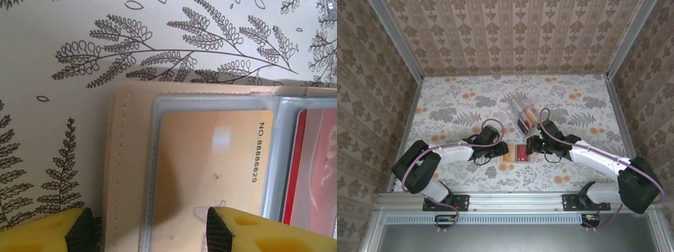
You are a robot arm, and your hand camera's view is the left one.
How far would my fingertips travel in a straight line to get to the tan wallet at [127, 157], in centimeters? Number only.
2.3
